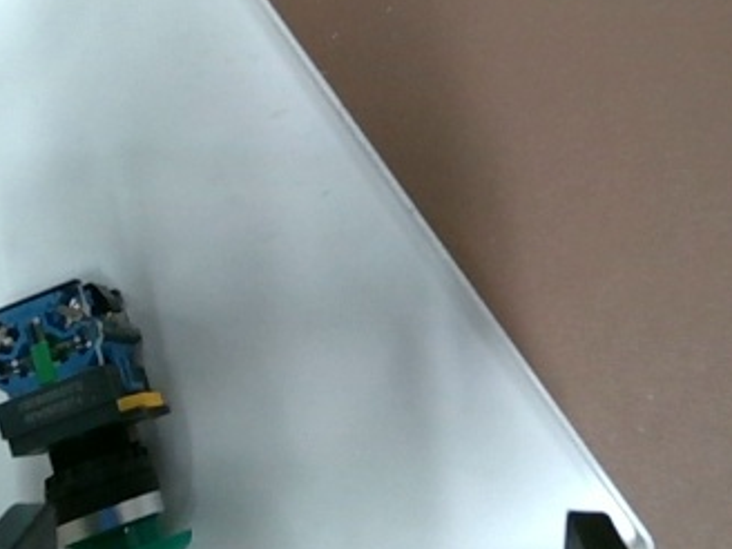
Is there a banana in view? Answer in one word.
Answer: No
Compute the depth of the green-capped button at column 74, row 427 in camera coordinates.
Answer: 22.8cm
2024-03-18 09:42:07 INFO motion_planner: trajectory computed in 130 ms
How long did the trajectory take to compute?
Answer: 130 ms
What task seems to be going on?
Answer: A gripper seems to be reaching to pick up an electrical switch part from a pale surface.
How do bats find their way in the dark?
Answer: Many bats use echolocation, making calls and listening for the echoes.
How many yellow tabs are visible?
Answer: One yellow tab
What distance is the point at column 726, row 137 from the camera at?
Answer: 30.4cm
